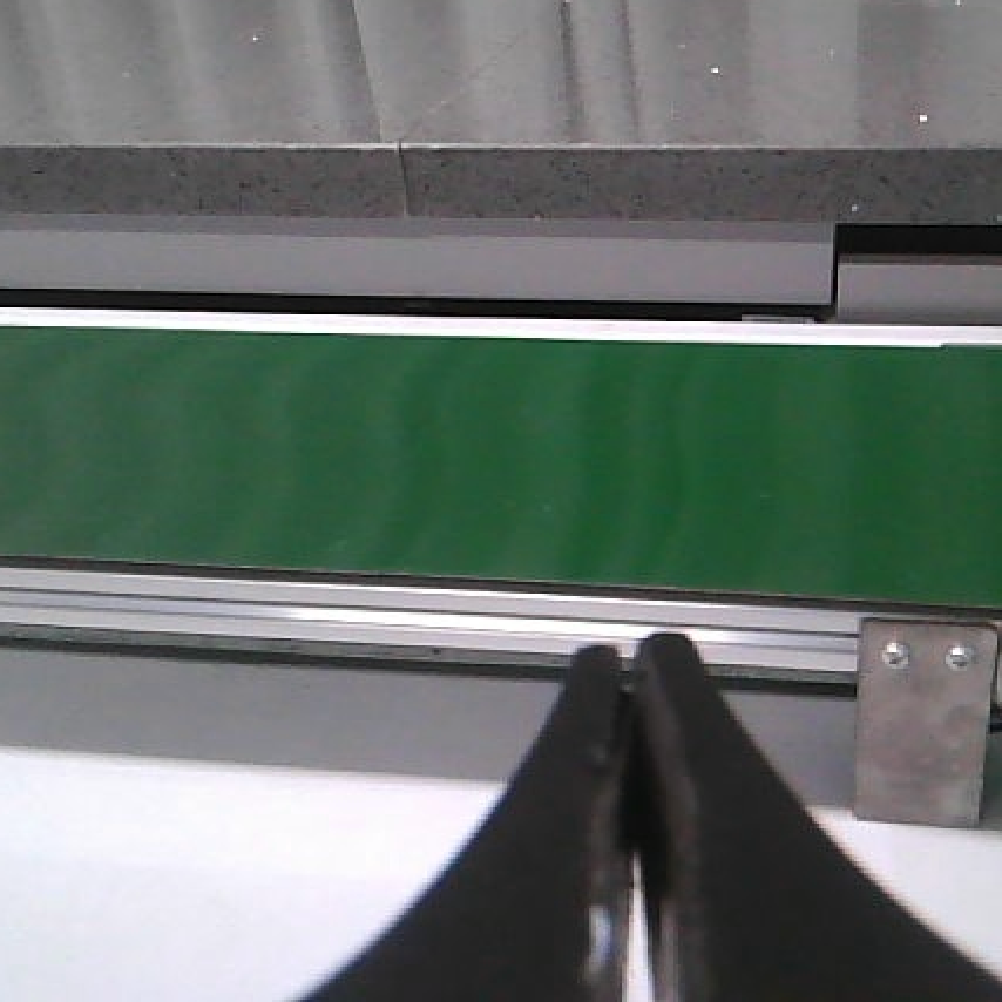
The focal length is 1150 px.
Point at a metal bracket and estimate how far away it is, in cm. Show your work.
Position in the image: (923, 672)
Opposite edges: (856, 718), (988, 723)
Apparent size = sqrt((988 - 856)**2 + (723 - 718)**2) = 132 px
True size ~ 3.3 cm
Distance from the camera = focal length * true size / apparent size = 1150 * 3.3 / 132 = 28.8 cm
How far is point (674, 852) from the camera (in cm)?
7.8
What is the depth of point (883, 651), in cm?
29.0
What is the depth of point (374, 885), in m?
0.306
